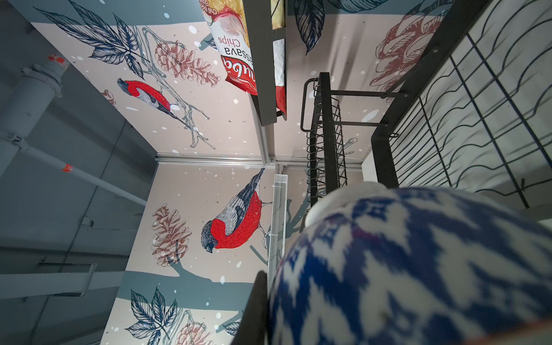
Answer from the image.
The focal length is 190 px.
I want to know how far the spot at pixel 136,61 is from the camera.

approx. 53.1 centimeters

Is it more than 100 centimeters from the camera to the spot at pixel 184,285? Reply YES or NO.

NO

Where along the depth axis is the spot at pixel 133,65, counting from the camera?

approx. 54.4 centimeters

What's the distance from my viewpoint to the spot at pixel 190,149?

approx. 88.1 centimeters

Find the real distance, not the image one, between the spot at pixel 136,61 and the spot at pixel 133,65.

approx. 2.3 centimeters

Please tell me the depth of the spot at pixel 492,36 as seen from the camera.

approx. 27.3 centimeters

